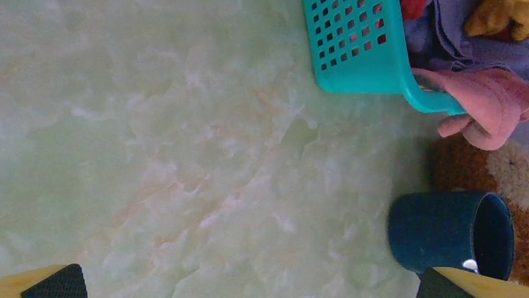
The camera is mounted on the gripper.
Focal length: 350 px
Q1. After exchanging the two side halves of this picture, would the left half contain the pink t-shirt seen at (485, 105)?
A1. Yes

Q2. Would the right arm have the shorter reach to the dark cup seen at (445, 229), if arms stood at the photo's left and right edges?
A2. Yes

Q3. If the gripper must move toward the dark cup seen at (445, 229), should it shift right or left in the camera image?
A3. Right

